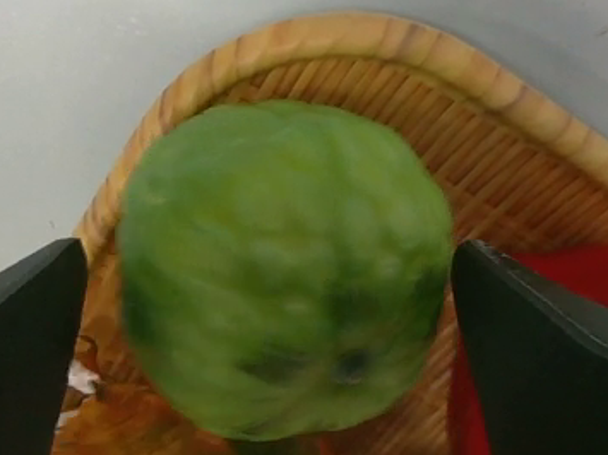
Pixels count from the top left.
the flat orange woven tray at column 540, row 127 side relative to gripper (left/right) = right
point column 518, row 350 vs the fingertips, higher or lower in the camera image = lower
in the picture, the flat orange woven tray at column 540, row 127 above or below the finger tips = above
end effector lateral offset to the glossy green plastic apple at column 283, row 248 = right by 0.005 m
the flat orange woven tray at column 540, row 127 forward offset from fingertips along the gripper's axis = 0.030 m
